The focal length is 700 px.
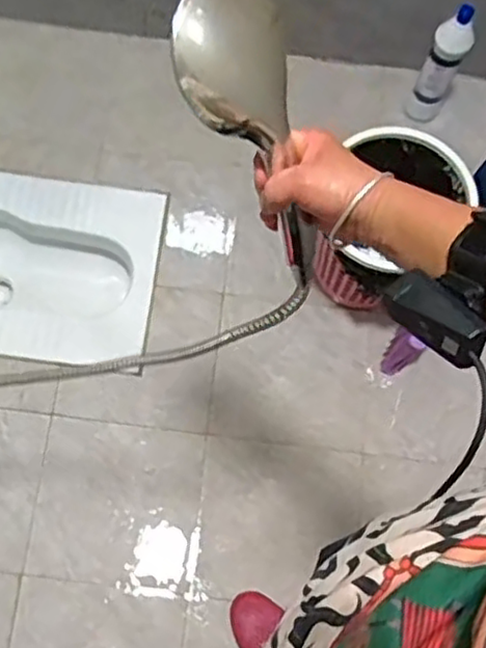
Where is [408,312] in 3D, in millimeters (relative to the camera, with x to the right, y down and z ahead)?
(106, -6, 464)

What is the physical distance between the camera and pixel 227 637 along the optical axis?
120.3 centimetres

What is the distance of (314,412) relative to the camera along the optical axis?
1362 mm

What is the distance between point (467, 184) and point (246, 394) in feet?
1.781

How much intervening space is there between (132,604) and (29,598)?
186 mm

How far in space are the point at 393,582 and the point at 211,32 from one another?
0.393 meters

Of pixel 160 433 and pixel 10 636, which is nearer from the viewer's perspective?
pixel 10 636

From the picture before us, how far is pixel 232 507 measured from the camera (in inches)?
51.12

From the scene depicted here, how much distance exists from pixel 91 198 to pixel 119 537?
710mm

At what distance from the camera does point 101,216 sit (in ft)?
4.905

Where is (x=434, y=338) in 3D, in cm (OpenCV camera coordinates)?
(12.1, 1.1, 45.7)

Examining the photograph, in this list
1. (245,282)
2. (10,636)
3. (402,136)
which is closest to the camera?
(10,636)

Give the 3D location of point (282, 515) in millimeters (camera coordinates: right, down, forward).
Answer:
(75, 366, 1301)

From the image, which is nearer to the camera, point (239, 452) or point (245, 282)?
point (239, 452)

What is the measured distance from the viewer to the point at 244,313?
4.765 ft

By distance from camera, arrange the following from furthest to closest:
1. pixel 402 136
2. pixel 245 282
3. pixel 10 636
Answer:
pixel 245 282, pixel 402 136, pixel 10 636

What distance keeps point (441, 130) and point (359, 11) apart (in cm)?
35.3

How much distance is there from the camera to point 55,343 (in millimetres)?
1421

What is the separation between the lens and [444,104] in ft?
5.660

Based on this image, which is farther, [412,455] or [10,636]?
[412,455]

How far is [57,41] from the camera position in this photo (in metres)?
1.644

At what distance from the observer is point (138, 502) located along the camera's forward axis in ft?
4.261

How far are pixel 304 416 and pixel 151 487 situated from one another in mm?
327
